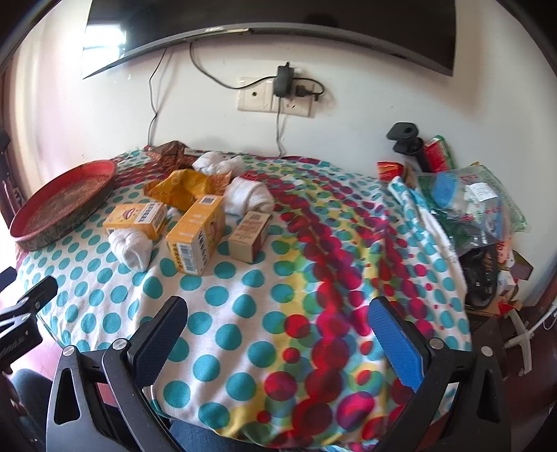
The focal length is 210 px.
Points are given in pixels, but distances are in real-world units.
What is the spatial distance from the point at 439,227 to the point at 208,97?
0.580 meters

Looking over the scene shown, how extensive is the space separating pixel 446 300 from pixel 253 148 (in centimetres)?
50.9

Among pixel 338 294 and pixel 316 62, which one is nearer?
pixel 338 294

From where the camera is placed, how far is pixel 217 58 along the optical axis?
0.362m

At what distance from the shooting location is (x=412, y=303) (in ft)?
0.670

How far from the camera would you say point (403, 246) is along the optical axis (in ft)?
0.933

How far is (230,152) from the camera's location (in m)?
0.518

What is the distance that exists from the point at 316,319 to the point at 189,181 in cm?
24.4

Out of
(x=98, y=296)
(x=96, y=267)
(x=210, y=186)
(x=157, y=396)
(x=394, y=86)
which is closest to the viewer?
(x=157, y=396)

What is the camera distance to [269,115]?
44.5cm

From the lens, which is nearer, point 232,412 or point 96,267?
point 232,412

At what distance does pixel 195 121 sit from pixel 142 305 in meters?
0.487

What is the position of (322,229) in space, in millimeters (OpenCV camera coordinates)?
(63, -9, 300)

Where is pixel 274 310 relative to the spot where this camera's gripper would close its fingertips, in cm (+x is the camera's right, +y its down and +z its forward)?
(-0.5, 3.4, 6.4)

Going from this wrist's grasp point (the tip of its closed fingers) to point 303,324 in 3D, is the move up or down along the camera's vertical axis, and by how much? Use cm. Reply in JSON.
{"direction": "down", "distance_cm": 4.5}

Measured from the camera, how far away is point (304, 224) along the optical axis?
0.934 feet

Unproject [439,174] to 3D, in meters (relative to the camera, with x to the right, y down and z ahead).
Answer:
(0.358, -0.138, 0.363)

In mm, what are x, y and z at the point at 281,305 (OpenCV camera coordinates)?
(3, 67, 199)

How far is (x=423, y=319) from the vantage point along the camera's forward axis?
0.612ft

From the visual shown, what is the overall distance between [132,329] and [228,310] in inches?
3.77

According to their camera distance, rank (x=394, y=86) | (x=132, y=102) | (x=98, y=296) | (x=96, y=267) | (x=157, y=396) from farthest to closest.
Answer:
(x=132, y=102) → (x=394, y=86) → (x=96, y=267) → (x=98, y=296) → (x=157, y=396)

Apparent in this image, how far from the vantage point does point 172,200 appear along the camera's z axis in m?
0.274

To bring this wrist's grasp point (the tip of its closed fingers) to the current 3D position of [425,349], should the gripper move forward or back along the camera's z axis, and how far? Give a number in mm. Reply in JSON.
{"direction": "back", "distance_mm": 72}

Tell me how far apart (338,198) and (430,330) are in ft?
0.889

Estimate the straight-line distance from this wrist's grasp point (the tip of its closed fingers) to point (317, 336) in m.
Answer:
0.078

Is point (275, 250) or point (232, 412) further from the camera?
point (275, 250)

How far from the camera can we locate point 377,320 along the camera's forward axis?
0.095m
